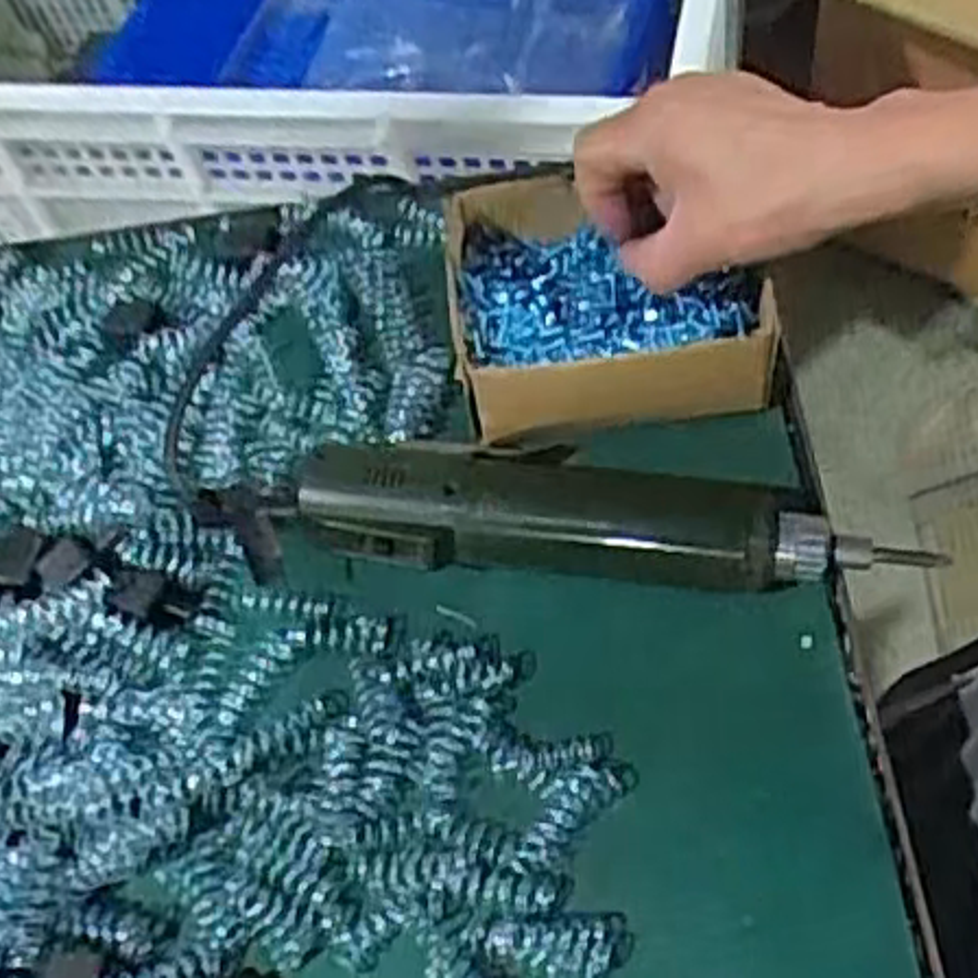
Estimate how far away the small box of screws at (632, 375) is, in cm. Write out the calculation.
Endpoints: (448, 307), (778, 309)
Physical size ≈ 13.9 cm
Apparent size = √((778 − 448)² + (309 − 307)²) = 330 px
Focal length ≈ 1230 px
Depth = focal length × physical size ÷ apparent size = 1230 × 13.9 ÷ 330 = 51.8 cm
